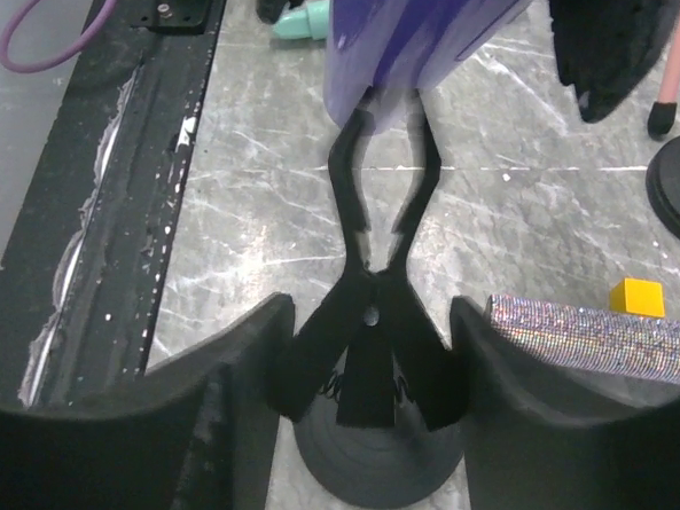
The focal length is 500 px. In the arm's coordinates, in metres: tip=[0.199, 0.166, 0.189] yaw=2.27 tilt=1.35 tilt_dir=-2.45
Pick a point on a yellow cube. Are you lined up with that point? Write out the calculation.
Yellow cube: at (635, 295)
Spot straight below the gripper: (370, 308)
Offset right in the image ~ 0.169 m
Offset up in the image ~ 0.070 m
Image right, in the arm's axes = (cos(yaw), sin(yaw)) = (cos(2.27), sin(2.27)) = (-0.644, 0.765)
Image up, in the arm's axes = (-sin(yaw), cos(yaw)) = (-0.765, -0.644)
Move = offset right * image right + offset up * image up = 0.169 * (-0.644, 0.765) + 0.070 * (-0.765, -0.644) = (-0.162, 0.084) m
Goal = tip + move = (0.199, 0.166) + (-0.162, 0.084) = (0.037, 0.250) m
Length of the move = sqrt((-0.162)**2 + 0.084**2) = 0.182 m
Lined up (within 0.02 m)? 0.182 >= 0.02, so no
